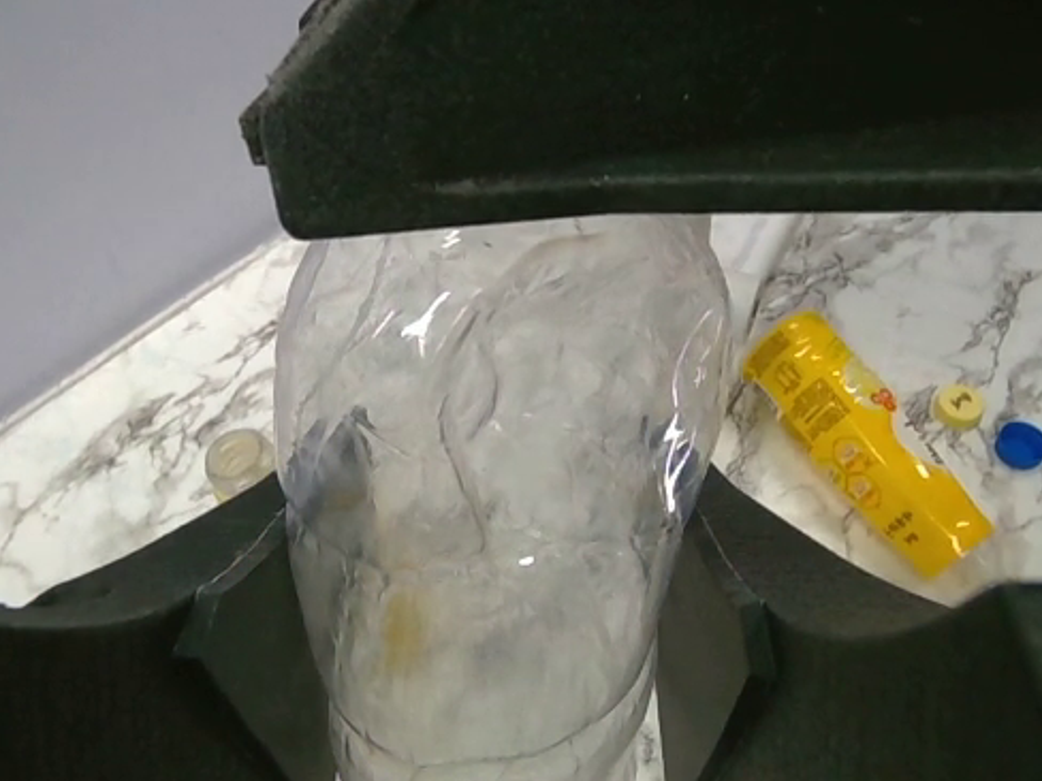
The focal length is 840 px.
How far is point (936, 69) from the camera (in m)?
0.068
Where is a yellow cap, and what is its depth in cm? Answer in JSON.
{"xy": [957, 404], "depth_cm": 56.6}
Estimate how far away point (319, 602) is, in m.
0.090
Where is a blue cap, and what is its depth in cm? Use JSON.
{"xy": [1019, 447], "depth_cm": 54.2}
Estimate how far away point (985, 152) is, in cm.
6.8
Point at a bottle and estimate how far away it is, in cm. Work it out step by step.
Pixel: (502, 393)
Edges: (289, 524), (682, 524)
Size in pixels = 682 - 289 = 393 px
Physical size ≈ 4.3 cm
Depth = focal length · physical size / size in pixels = 840 · 4.3 / 393 = 9.2 cm
